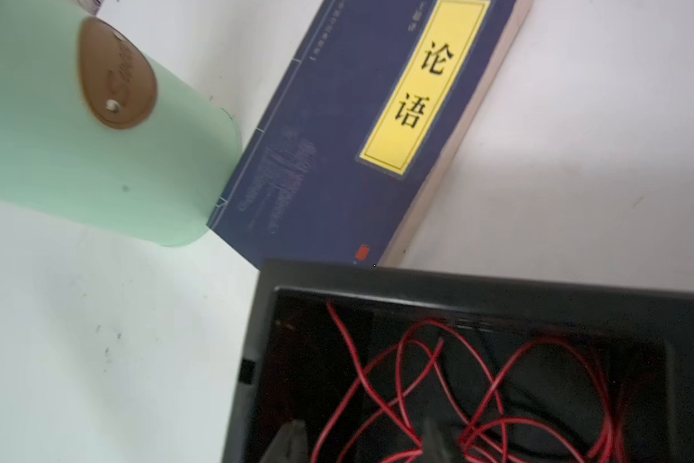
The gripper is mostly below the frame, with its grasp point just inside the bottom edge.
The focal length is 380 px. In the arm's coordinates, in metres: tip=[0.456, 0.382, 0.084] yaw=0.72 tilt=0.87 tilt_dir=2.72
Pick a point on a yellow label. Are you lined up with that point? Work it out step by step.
Yellow label: pixel (458, 14)
Spot straight below the gripper: (437, 409)
Error right in the image ≈ 0.024 m
Error up in the image ≈ 0.177 m
Image right, in the arm's axes = (cos(yaw), sin(yaw)) = (cos(0.72), sin(0.72)) = (0.752, 0.659)
Image up, in the arm's axes = (-sin(yaw), cos(yaw)) = (-0.659, 0.752)
Move = error right * image right + error up * image up = 0.024 * (0.752, 0.659) + 0.177 * (-0.659, 0.752) = (-0.099, 0.149) m
New position = tip + move = (0.456, 0.382) + (-0.099, 0.149) = (0.357, 0.531) m
Length of the move = sqrt((-0.099)^2 + 0.149^2) = 0.179 m
Lined up (within 0.02 m)? 0.179 >= 0.02, so no
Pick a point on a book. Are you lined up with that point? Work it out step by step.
Book: pixel (347, 157)
Spot straight below the gripper: (437, 409)
Error right in the image ≈ -0.041 m
Error up in the image ≈ 0.117 m
Image right, in the arm's axes = (cos(yaw), sin(yaw)) = (cos(0.72), sin(0.72)) = (0.752, 0.659)
Image up, in the arm's axes = (-sin(yaw), cos(yaw)) = (-0.659, 0.752)
Move = error right * image right + error up * image up = -0.041 * (0.752, 0.659) + 0.117 * (-0.659, 0.752) = (-0.108, 0.061) m
New position = tip + move = (0.456, 0.382) + (-0.108, 0.061) = (0.348, 0.443) m
Length of the move = sqrt((-0.108)^2 + 0.061^2) = 0.124 m
Lined up (within 0.02 m)? 0.124 >= 0.02, so no
